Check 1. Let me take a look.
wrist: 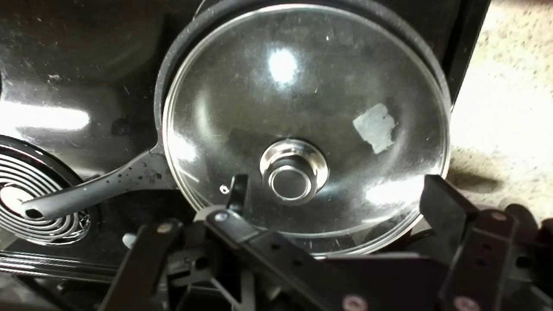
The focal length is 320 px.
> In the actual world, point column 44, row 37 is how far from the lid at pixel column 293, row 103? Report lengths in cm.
29.7
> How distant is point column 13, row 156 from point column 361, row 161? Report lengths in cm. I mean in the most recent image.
48.2
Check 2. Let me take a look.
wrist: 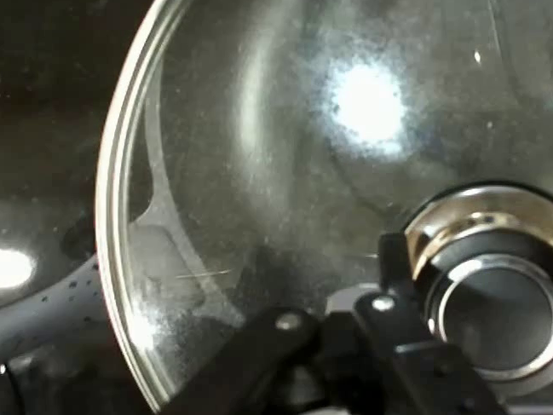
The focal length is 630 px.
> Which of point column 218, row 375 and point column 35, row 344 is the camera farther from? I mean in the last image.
point column 35, row 344
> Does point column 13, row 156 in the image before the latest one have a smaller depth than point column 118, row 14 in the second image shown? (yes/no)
no
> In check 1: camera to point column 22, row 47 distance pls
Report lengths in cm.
36.1
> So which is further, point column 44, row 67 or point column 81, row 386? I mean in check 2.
point column 81, row 386
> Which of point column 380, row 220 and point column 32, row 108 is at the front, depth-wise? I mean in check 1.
point column 380, row 220
